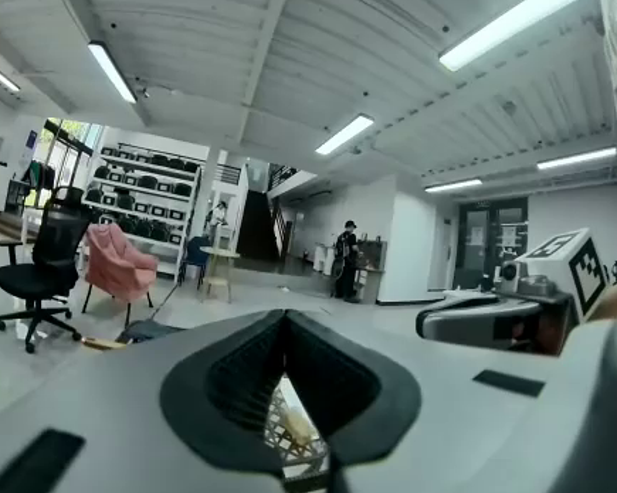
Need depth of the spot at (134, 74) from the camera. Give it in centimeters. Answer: 173.3cm or so.
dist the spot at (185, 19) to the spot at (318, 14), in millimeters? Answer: Straight line: 1253mm.
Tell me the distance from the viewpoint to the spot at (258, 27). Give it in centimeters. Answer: Maybe 126.8cm.
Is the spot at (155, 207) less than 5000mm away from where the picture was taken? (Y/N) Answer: Y
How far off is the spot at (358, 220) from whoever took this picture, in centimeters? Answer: 517.5cm.
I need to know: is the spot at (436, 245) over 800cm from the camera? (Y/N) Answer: N
